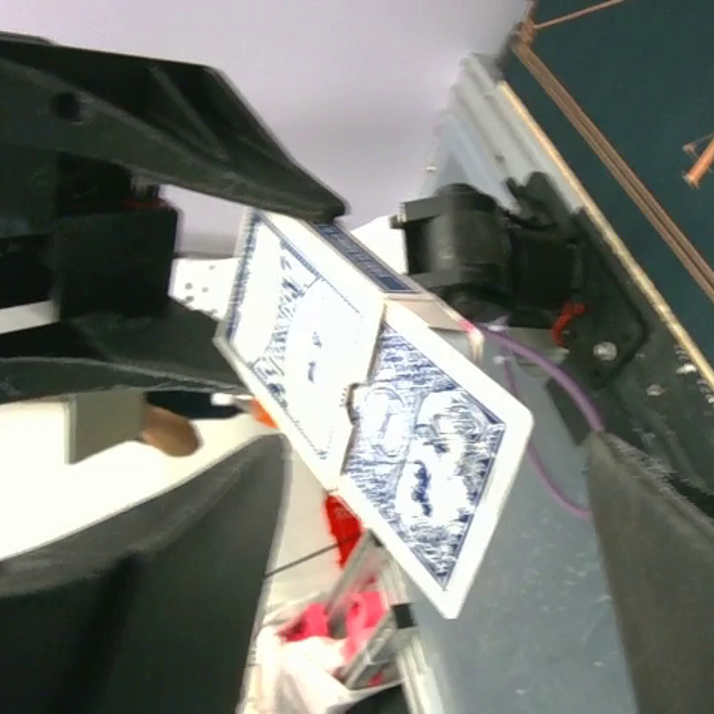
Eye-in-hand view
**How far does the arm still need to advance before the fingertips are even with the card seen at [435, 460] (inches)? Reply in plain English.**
The card seen at [435, 460] lies ahead of the gripper tips, along the gripper axis, by 0.4 inches.

